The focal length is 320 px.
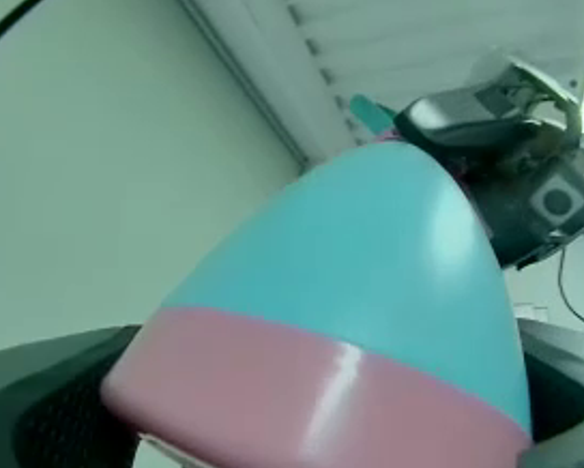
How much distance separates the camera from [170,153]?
4.560ft

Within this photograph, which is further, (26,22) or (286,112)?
(286,112)

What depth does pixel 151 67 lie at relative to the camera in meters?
1.250

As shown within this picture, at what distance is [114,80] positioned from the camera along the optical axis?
3.585 ft

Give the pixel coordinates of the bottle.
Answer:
[340, 325]

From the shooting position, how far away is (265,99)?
6.341ft

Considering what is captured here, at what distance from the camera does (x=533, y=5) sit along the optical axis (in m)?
1.199

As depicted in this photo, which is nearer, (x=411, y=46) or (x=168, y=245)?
(x=168, y=245)

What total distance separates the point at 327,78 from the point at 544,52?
4.601 ft

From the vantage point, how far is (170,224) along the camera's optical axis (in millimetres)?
1398

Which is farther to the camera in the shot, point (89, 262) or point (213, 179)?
point (213, 179)

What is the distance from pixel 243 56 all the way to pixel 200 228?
98.7cm

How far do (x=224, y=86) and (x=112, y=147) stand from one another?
33.32 inches

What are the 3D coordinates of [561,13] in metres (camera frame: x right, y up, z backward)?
(1.499, 1.143, -1.181)

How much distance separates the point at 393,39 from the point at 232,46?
94.5 cm

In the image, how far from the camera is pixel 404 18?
147.2 centimetres

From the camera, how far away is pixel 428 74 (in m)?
1.777

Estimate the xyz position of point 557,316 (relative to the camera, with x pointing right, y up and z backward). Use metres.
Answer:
(1.911, -0.692, -1.994)
